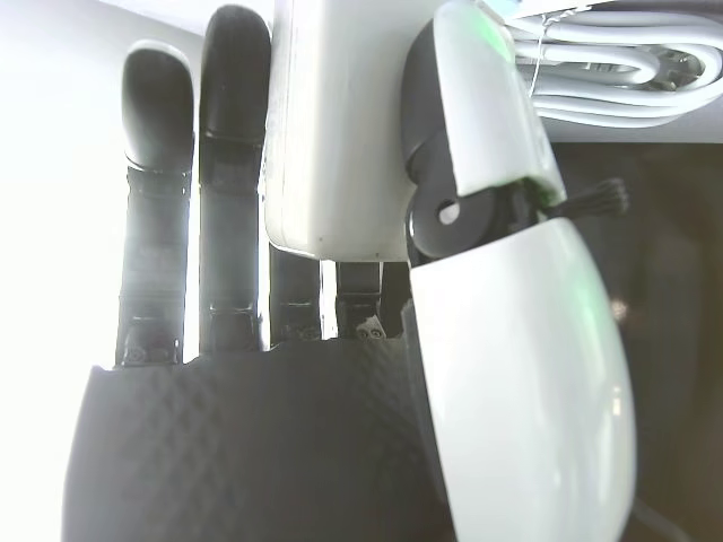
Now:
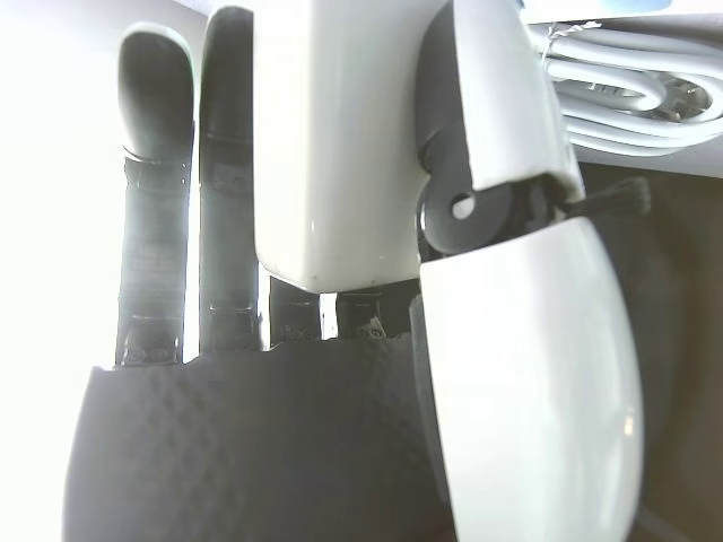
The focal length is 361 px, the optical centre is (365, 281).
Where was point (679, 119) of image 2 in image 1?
[674, 87]
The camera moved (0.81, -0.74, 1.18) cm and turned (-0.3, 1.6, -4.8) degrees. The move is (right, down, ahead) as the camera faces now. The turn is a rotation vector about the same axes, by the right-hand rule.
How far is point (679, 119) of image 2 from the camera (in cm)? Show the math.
In image 1: (674, 87)
Lens distortion: too large to triangulate
Depth by eye ≈ 17.5 cm
